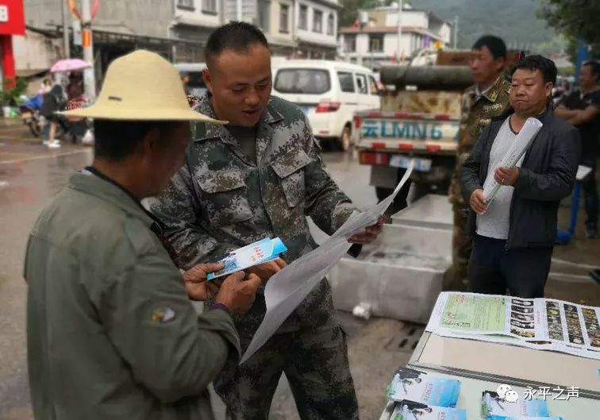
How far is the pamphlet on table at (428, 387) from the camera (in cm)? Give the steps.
Endpoints: (389, 384), (459, 393)
Physical size ~ 17.9 cm
Size in the image = sqrt((459 - 389)**2 + (393 - 384)**2) = 71 px
Focal length ~ 580 px
Depth = focal length * physical size / size in the image = 580 * 17.9 / 71 = 146.2 cm
